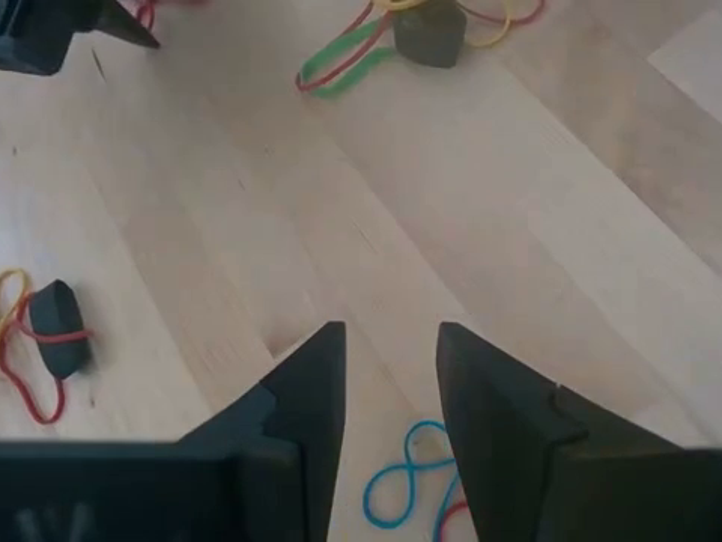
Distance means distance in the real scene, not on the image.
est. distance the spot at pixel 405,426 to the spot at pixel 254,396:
7 inches.
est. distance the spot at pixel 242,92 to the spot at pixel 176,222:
4 inches.
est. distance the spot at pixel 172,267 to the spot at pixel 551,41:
10 inches.
